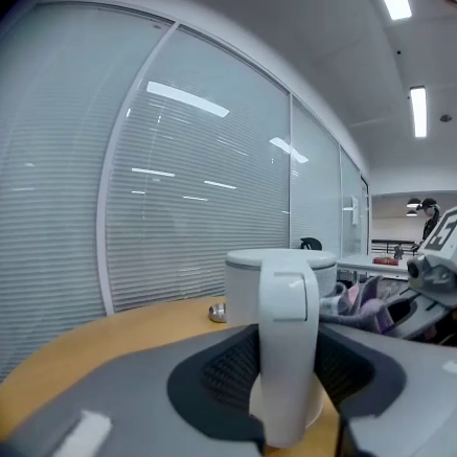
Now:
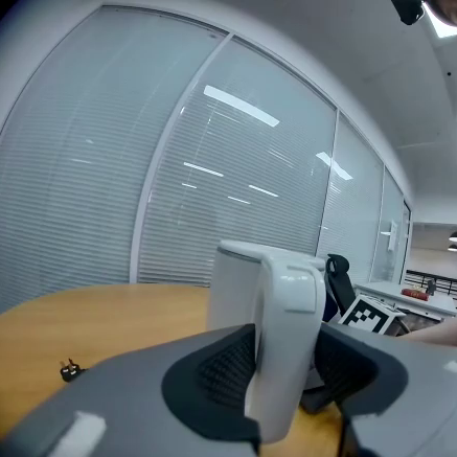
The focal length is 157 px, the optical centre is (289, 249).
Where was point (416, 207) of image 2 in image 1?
[373, 181]
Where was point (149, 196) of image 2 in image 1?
[105, 213]
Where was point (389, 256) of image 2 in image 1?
[354, 230]
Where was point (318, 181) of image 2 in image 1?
[277, 167]
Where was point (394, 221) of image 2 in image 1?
[354, 196]
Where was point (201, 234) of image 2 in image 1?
[168, 244]
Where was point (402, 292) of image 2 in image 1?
[373, 261]
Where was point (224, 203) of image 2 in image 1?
[183, 205]
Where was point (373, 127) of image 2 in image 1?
[325, 107]
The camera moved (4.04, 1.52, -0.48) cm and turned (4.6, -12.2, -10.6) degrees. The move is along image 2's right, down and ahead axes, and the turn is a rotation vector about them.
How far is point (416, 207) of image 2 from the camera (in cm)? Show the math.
Same point in image 1: (373, 181)
Lens distortion: too large to triangulate
Depth ≈ 307.9 cm
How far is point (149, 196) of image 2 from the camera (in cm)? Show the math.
Same point in image 1: (105, 213)
Lens distortion: too large to triangulate
Depth ≈ 52.7 cm
